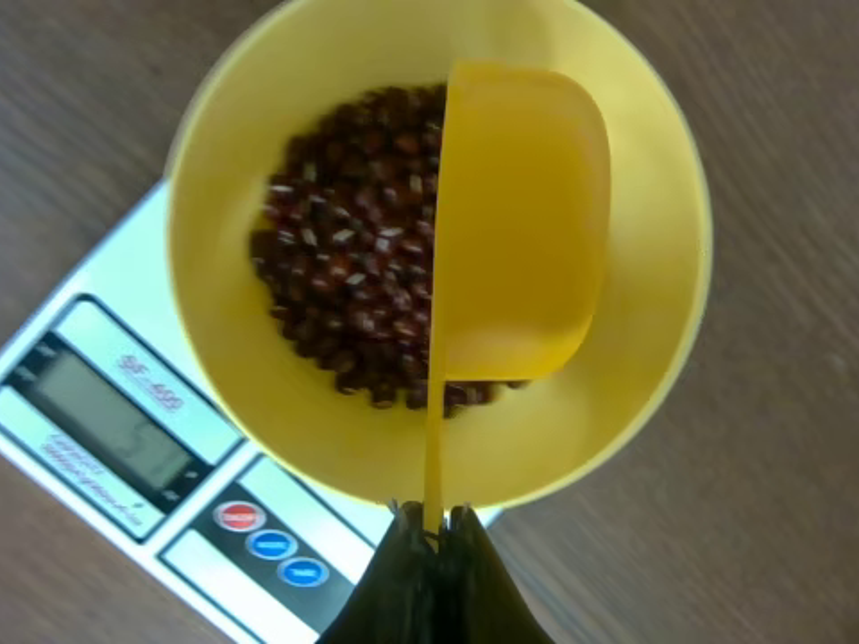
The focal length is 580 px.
(1) Length of the display at [110, 419]?
(A) 2.0 in
(B) 3.3 in
(C) 5.2 in
Solution: A
(2) Range to the bowl?
(A) 7.5 in
(B) 5.3 in
(C) 15.3 in
(D) 10.7 in
Solution: B
(3) Now find how far the scoop at [523, 179] is from the bowl at [328, 50].
(A) 3.9 in
(B) 2.7 in
Solution: B
